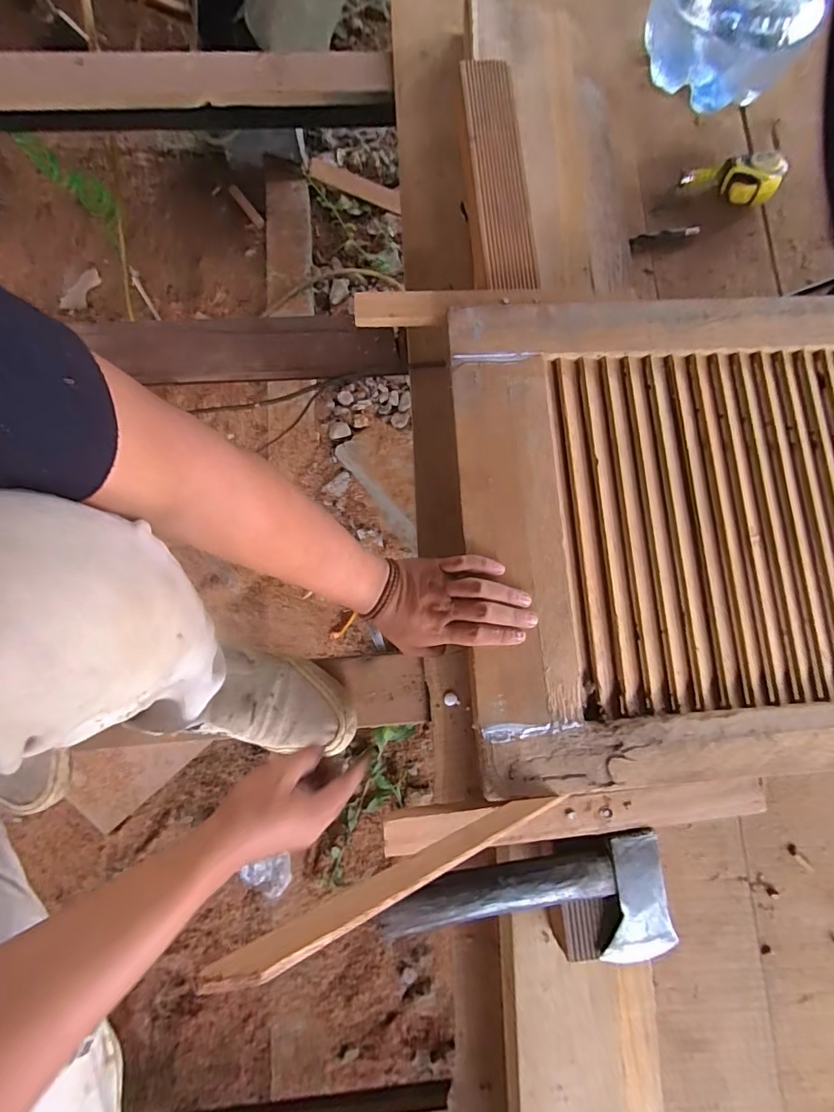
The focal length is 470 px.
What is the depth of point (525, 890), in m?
0.416
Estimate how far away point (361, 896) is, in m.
0.328
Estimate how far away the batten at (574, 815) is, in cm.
43.5
